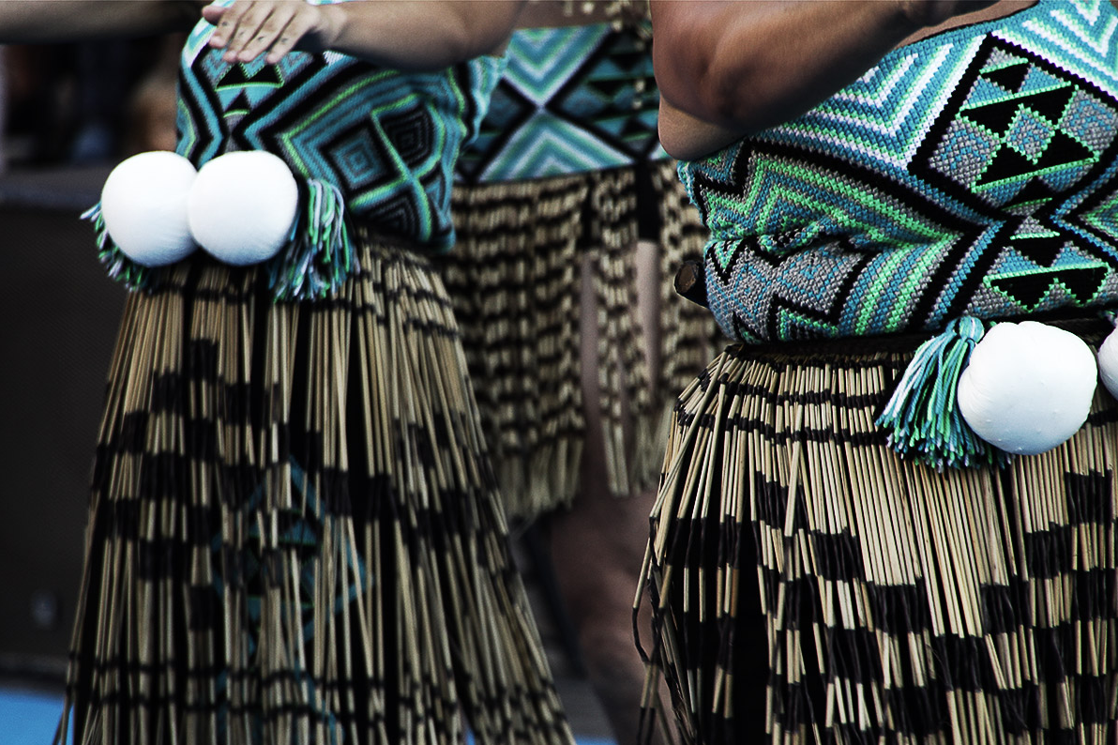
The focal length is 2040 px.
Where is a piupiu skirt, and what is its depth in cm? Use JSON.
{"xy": [303, 566], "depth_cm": 214.4}
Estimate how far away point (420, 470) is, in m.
2.16
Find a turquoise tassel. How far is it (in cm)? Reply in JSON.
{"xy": [937, 404], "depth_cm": 168.3}
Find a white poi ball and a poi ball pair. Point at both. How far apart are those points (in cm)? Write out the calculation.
White poi ball: at (1028, 387), depth ~ 164.3 cm
Poi ball pair: at (200, 206), depth ~ 205.4 cm
Gap across the image ~ 75.4 cm
Depth gap = 205.4 - 164.3 = 41.1 cm
Distance = sqrt(gap across the image**2 + depth gap**2) = sqrt(75.4**2 + 41.1**2) = 85.9 cm
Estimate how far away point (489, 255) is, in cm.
249.9
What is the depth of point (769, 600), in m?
1.75
